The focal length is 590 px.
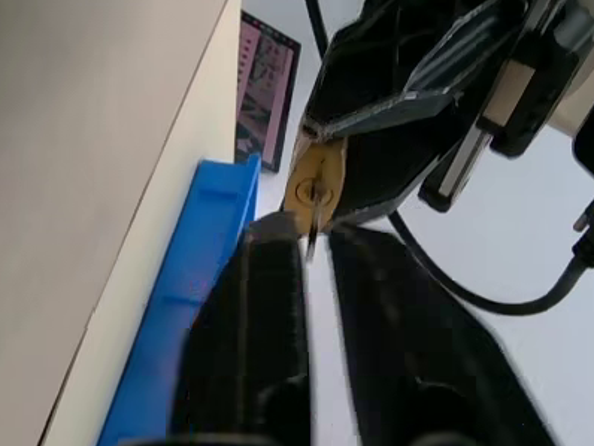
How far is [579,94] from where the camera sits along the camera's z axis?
0.168m

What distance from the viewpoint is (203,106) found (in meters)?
0.573

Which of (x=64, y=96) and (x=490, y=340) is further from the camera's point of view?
(x=64, y=96)

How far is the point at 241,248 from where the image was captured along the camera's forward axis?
8.7 cm

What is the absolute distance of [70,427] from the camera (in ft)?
1.199

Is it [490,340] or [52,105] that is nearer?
[490,340]

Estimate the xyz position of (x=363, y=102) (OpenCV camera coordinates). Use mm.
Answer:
(13, -23, 115)

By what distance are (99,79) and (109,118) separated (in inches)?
1.20

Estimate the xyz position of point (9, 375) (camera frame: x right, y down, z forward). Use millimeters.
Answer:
(-128, 68, 262)

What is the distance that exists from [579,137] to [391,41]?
7.2 cm

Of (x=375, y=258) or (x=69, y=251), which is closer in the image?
(x=375, y=258)

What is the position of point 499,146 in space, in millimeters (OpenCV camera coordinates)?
(54, -21, 162)

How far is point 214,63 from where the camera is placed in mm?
576

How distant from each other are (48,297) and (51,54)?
0.118 m

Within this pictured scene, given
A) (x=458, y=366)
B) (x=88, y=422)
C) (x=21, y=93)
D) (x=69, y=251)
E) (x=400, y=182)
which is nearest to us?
(x=458, y=366)

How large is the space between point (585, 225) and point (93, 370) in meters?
0.316

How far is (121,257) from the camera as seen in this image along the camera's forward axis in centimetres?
39.9

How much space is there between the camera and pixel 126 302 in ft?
1.448

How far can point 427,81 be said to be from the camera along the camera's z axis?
124 millimetres

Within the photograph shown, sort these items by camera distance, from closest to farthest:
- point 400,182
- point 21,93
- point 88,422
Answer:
point 400,182 < point 21,93 < point 88,422

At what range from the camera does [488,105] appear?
6.15 inches

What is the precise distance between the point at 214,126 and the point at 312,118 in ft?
1.830

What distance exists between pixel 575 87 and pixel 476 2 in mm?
48
